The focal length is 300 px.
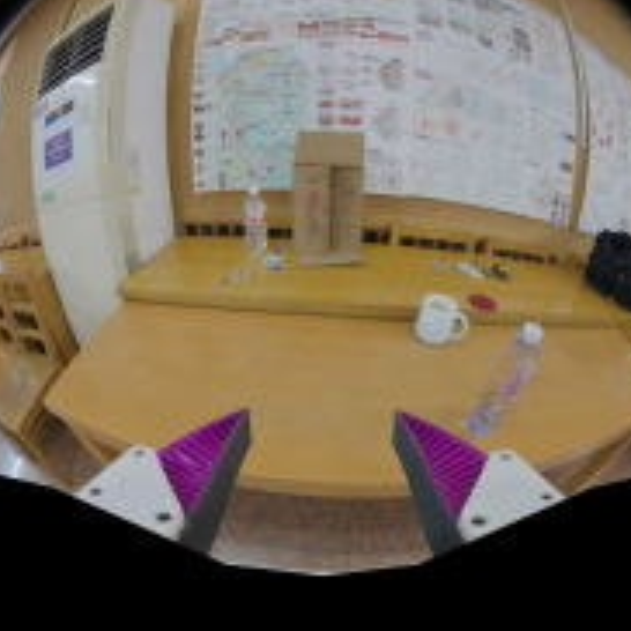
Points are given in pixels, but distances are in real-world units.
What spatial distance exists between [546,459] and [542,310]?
52.0 centimetres

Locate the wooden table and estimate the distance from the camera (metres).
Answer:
[247,383], 0.579 metres

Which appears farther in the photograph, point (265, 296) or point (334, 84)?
point (334, 84)

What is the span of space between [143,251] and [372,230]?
876 millimetres

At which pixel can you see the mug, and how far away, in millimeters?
(442, 320), 641 millimeters

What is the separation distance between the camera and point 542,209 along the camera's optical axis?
0.979m

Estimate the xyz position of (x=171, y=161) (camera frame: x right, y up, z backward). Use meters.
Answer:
(-0.592, 0.618, -1.016)

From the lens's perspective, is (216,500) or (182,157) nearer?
(216,500)

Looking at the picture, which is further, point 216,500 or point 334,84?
point 334,84

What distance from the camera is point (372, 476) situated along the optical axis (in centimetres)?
41.7

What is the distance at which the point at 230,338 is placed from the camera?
0.693 meters

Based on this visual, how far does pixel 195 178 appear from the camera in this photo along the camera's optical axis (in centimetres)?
106.6

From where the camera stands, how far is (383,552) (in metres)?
0.842

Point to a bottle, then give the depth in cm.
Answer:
(521,365), 36.4 cm

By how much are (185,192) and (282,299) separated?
74.0 centimetres

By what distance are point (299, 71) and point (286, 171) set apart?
0.405 m

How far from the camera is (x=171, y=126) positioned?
93.8 cm

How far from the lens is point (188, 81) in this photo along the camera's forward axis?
0.832 meters

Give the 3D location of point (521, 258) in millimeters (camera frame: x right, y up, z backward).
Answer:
(924, 246, -1112)

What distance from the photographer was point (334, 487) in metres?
0.417
